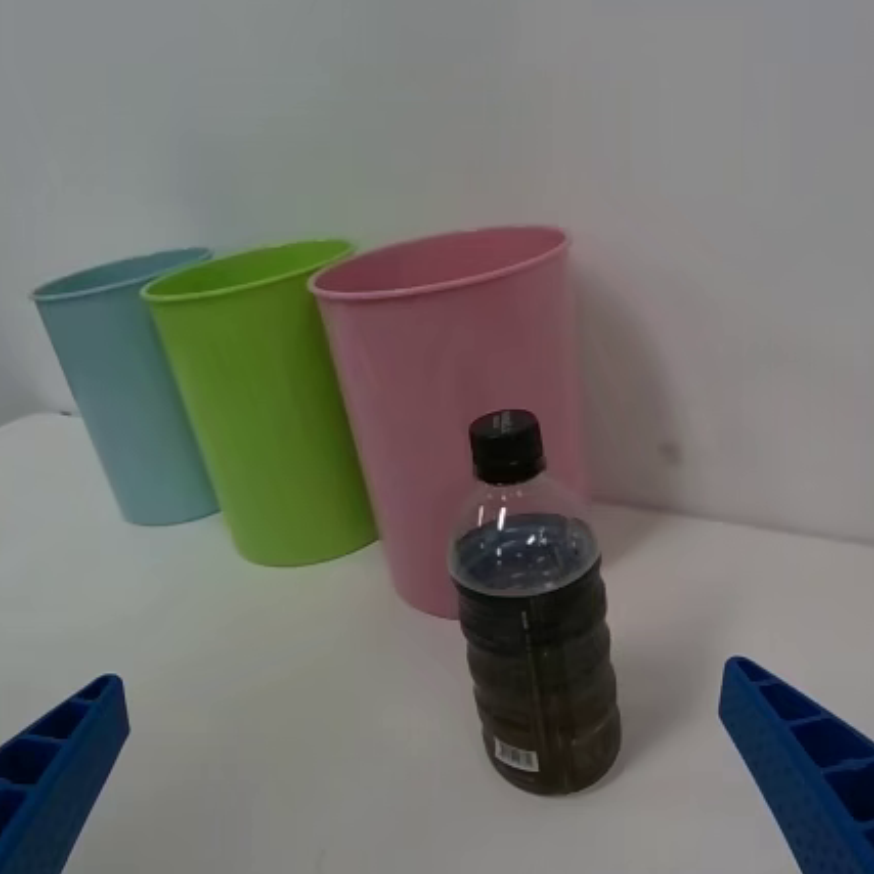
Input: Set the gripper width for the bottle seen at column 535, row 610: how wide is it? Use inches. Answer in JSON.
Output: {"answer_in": 2.5}
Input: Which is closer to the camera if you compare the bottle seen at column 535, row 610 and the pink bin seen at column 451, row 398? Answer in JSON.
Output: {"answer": "bottle"}
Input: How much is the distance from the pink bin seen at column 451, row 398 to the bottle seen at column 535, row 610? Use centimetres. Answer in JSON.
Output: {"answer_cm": 15.0}
